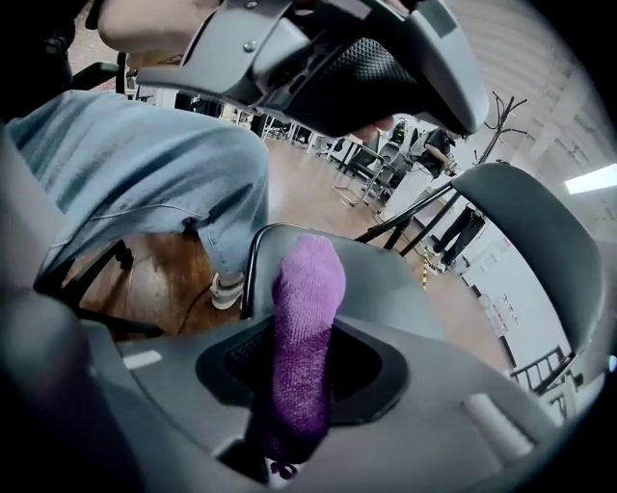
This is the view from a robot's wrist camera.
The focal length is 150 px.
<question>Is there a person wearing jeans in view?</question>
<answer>Yes, on the left</answer>
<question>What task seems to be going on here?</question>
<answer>Someone seems to be using a hand-held gripper to handle a purple sock over a chair.</answer>
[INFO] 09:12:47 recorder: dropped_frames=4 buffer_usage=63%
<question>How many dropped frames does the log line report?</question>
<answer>The log line reports 4 dropped frames.</answer>
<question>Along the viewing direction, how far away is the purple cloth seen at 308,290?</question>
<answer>0.088 meters</answer>
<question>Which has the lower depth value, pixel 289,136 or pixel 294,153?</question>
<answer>Pixel 294,153</answer>
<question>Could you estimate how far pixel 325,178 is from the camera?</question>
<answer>2.123 meters</answer>
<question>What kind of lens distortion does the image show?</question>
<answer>Strong fisheye curving with dark corners</answer>
